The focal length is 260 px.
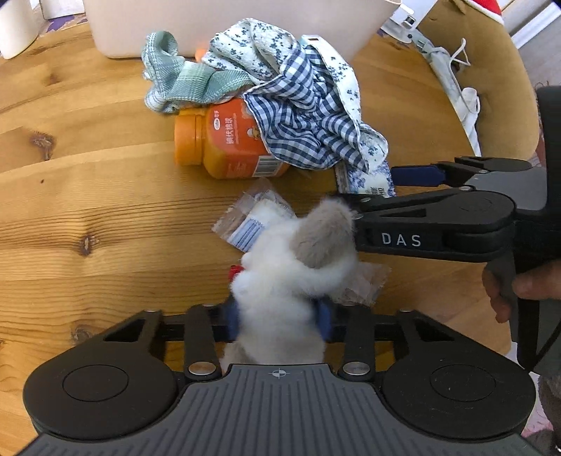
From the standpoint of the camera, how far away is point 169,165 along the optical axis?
183 mm

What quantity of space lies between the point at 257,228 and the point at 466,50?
1.870 feet

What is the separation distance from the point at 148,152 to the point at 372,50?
34.3 centimetres

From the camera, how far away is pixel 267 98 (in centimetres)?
14.3

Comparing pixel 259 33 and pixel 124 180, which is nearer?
pixel 259 33

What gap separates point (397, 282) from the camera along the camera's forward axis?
21.8 centimetres

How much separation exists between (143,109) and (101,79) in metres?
0.072

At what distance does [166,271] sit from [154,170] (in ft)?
0.251

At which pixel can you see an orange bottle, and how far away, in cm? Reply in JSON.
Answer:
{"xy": [227, 140], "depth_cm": 15.9}

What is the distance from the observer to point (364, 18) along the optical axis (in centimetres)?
16.4

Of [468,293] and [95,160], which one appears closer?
[95,160]

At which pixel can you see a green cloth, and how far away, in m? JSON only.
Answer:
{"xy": [178, 84], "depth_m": 0.131}

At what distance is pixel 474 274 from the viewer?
0.256 meters

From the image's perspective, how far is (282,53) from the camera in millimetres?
121

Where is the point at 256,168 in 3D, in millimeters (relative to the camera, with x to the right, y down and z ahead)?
(-16, -43, 178)

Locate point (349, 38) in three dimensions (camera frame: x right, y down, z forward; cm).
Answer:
(6.5, -17.9, 19.1)

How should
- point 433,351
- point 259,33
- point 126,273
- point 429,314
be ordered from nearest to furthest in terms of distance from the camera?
point 433,351, point 259,33, point 126,273, point 429,314

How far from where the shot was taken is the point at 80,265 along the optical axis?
148 millimetres

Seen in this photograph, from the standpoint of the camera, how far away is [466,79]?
1.248 ft
